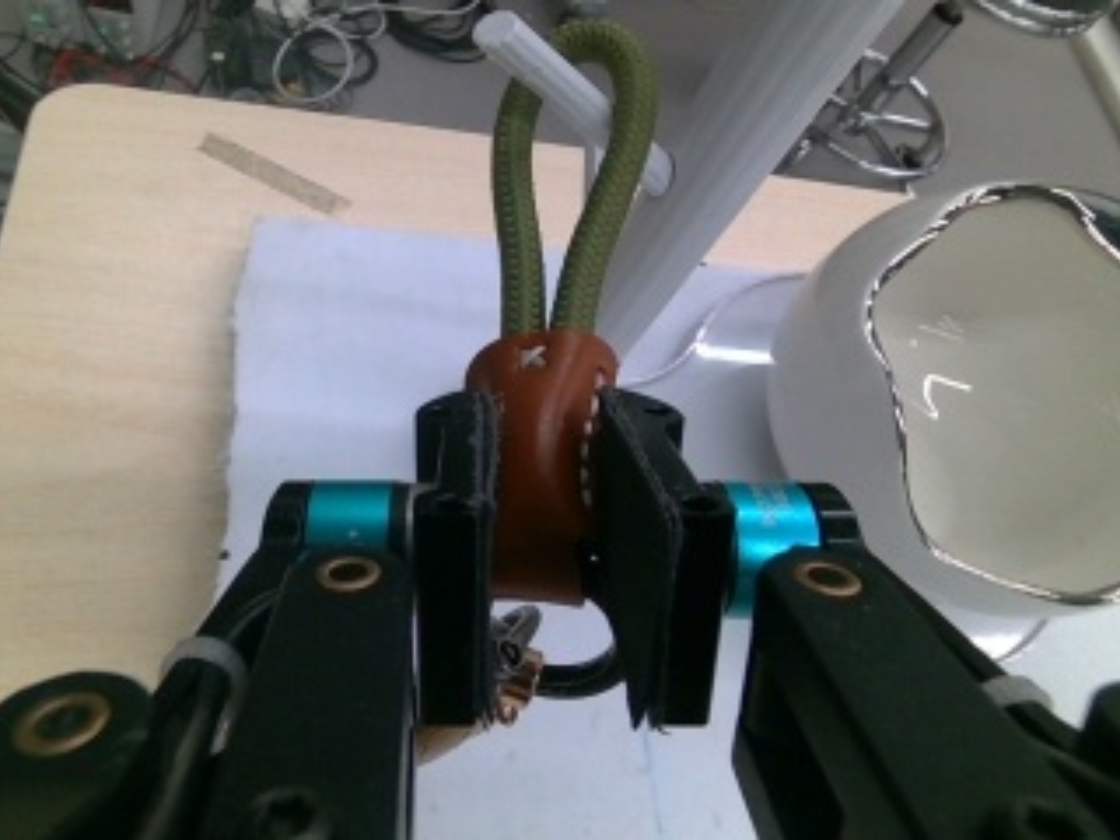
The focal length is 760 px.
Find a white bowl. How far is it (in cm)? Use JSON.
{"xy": [992, 379], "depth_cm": 27.7}
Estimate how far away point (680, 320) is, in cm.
30.6
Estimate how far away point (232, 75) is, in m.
1.163
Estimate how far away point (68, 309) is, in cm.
27.7
